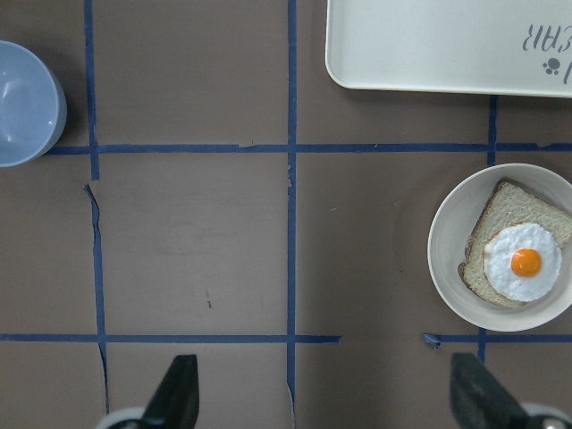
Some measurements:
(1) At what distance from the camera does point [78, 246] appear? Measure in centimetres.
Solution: approx. 51.5 cm
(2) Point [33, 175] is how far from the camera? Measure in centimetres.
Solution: approx. 50.7 cm
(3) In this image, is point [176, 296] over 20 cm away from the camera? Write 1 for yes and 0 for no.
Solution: 1
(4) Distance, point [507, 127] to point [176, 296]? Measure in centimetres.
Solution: approx. 45.5 cm
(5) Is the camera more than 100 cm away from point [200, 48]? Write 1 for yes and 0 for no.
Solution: 0
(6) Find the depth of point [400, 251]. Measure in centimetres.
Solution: approx. 51.2 cm
